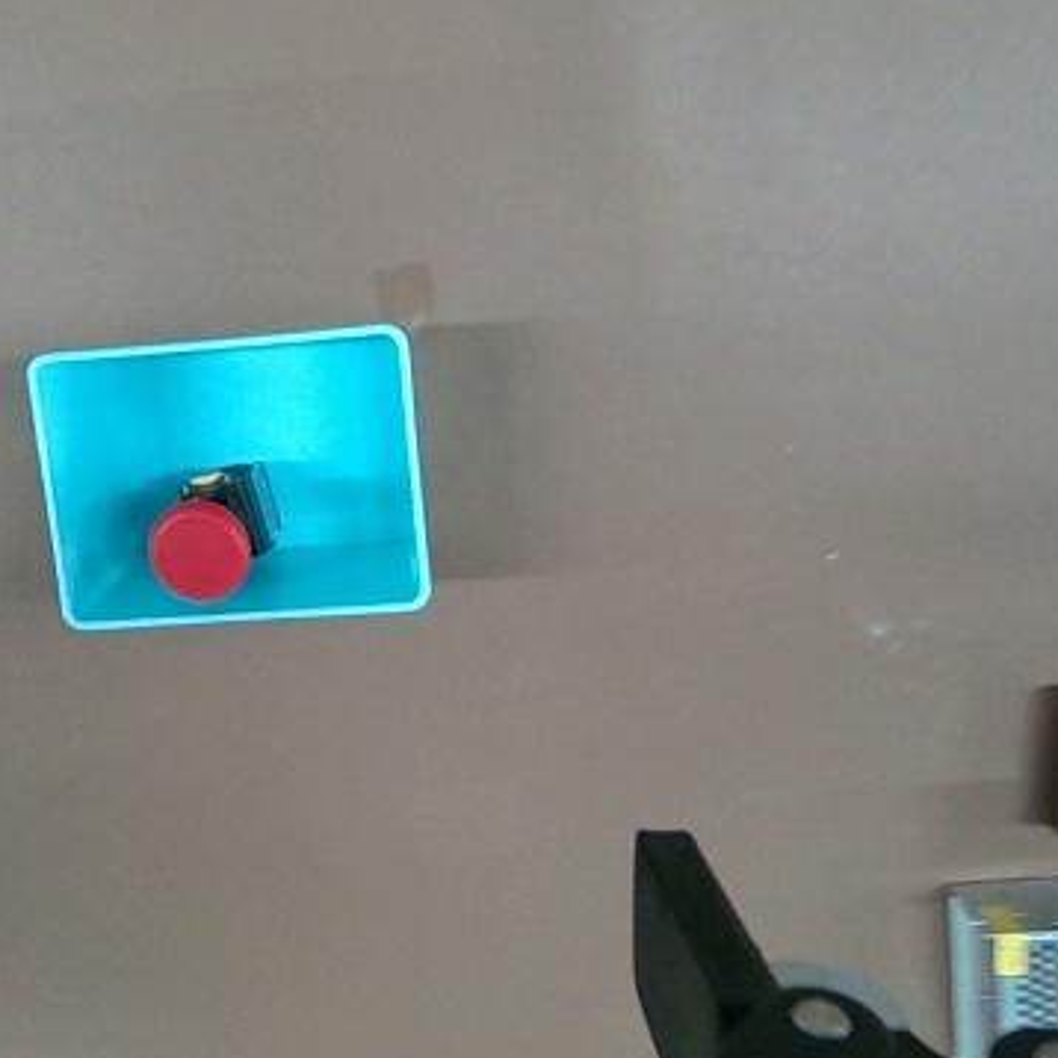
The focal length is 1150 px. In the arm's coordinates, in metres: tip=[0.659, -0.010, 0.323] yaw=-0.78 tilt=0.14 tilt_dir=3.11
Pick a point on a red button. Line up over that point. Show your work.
Red button: at (202, 551)
Where the gripper would land: (431, 431)
Offset right in the picture ≈ -0.082 m
Offset up in the picture ≈ -0.031 m
Picture right, in the arm's axes = (cos(yaw), sin(yaw)) = (cos(-0.78), sin(-0.78)) = (0.711, -0.703)
Picture up, in the arm's axes = (-sin(yaw), cos(yaw)) = (0.703, 0.711)
Move = offset right × picture right + offset up × picture up = -0.082 × (0.711, -0.703) + (-0.031) × (0.703, 0.711) = (-0.080, 0.036) m
Target = tip + move = (0.659, -0.010) + (-0.080, 0.036) = (0.579, 0.026) m
Length of the move = √((-0.080)² + 0.036²) = 0.088 m
Lined up already (within 0.02 m)? 0.088 ≥ 0.02, so no
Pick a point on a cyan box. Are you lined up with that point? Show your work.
Cyan box: at (60, 503)
Where the gripper would land: (431, 431)
Offset right in the picture ≈ -0.140 m
Offset up in the picture ≈ -0.015 m
Picture right, in the arm's axes = (cos(yaw), sin(yaw)) = (cos(-0.78), sin(-0.78)) = (0.711, -0.703)
Picture up, in the arm's axes = (-sin(yaw), cos(yaw)) = (0.703, 0.711)
Move = offset right × picture right + offset up × picture up = -0.140 × (0.711, -0.703) + (-0.015) × (0.703, 0.711) = (-0.110, 0.088) m
Target = tip + move = (0.659, -0.010) + (-0.110, 0.088) = (0.549, 0.078) m
Length of the move = √((-0.110)² + 0.088²) = 0.141 m
Lined up (within 0.02 m)? 0.141 ≥ 0.02, so no
